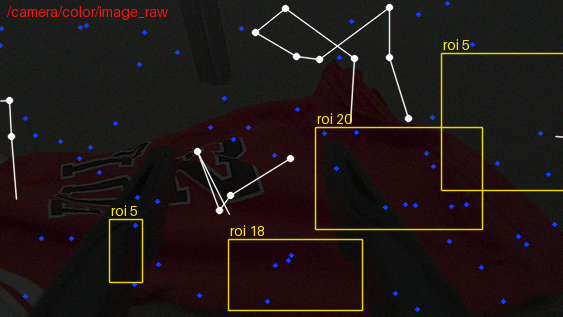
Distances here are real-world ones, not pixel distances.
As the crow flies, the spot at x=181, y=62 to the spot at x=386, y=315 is 76 cm.
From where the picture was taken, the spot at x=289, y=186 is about 25 cm away.
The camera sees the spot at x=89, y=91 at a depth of 79 cm.
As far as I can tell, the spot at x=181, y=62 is 76 cm from the camera.
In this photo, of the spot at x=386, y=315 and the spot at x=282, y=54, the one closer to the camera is the spot at x=386, y=315.
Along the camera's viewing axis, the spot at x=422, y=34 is 72 cm out.
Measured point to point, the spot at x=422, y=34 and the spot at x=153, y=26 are 53 cm apart.
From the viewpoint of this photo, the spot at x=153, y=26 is 71 cm away.
